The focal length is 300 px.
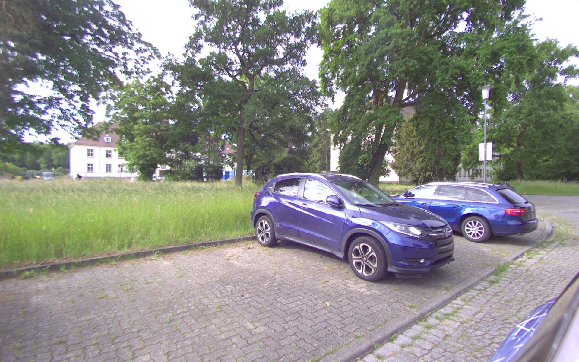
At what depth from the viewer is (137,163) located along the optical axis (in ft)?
149

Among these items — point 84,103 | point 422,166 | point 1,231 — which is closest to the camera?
point 1,231

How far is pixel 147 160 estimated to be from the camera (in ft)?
143

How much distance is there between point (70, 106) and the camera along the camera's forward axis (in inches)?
918

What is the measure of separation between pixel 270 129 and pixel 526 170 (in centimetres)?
4198

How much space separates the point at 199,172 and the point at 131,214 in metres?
40.4

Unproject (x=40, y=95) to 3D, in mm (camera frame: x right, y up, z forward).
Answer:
(-18210, 5906, 22280)

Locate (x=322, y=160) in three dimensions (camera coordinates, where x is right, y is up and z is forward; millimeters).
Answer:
(9045, 4011, 73423)

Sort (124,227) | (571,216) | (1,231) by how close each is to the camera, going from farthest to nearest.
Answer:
(571,216), (124,227), (1,231)

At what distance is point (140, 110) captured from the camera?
44392 millimetres

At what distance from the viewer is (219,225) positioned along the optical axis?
24.2 ft

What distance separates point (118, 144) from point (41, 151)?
26.5 meters

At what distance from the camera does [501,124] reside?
4672 cm

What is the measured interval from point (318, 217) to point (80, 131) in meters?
26.6

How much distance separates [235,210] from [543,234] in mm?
8572

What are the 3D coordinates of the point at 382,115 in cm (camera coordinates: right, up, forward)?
(734, 458, 2275)

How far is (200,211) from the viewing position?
7.56 metres

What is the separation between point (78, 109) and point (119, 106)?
79.1 feet

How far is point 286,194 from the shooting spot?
6124 millimetres

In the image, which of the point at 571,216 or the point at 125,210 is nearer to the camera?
the point at 125,210

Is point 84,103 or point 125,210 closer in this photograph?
point 125,210

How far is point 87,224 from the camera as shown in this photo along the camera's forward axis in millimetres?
5615

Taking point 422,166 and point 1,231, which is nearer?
point 1,231
